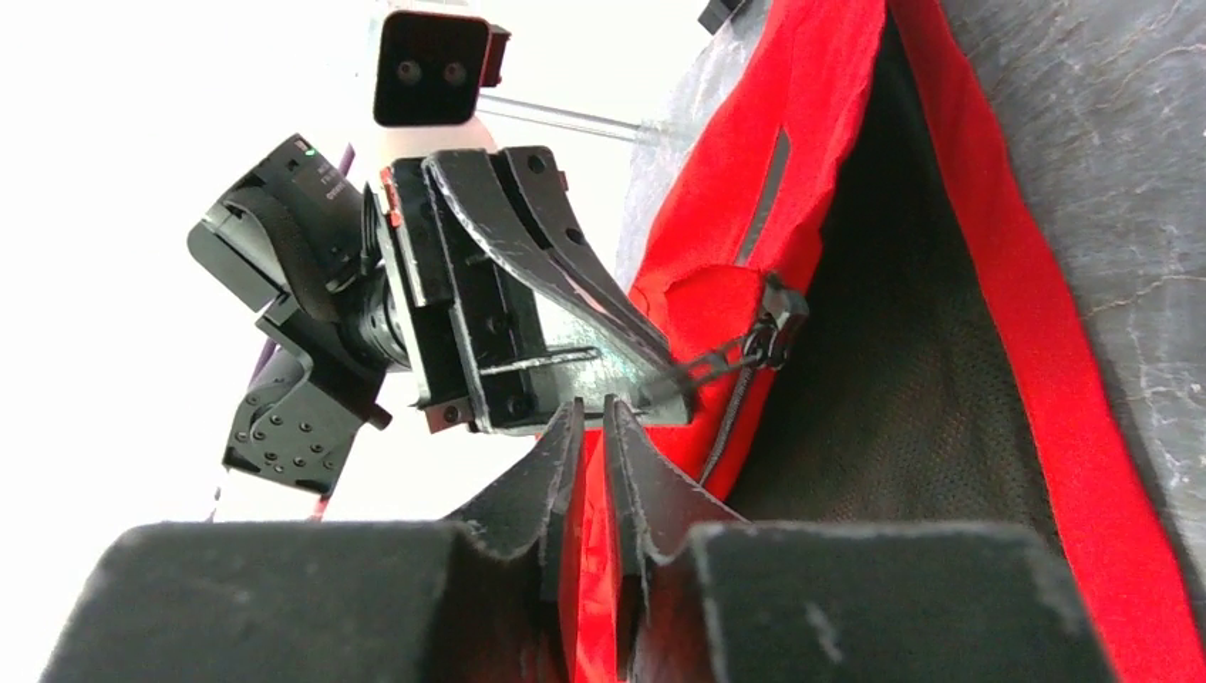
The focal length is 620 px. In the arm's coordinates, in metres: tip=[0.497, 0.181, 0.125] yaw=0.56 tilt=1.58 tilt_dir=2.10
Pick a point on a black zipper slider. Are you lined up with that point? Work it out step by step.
Black zipper slider: at (764, 345)
Where the gripper would land, going straight down: (981, 471)
Gap right in the picture ≈ 0.027 m, ignoring height (the point only appears left of the landing spot because of the viewpoint)
Gap up in the picture ≈ 0.007 m
Picture right, in the arm's axes = (cos(yaw), sin(yaw)) = (cos(0.56), sin(0.56)) = (0.847, 0.531)
Picture up, in the arm's axes = (-sin(yaw), cos(yaw)) = (-0.531, 0.847)
Move = gap right · picture right + gap up · picture up = 0.027 · (0.847, 0.531) + 0.007 · (-0.531, 0.847) = (0.019, 0.020) m
Goal = tip + move = (0.497, 0.181) + (0.019, 0.020) = (0.516, 0.201) m
Length of the move = √(0.019² + 0.020²) = 0.028 m
Lined up (within 0.02 m)? 0.028 ≥ 0.02, so no
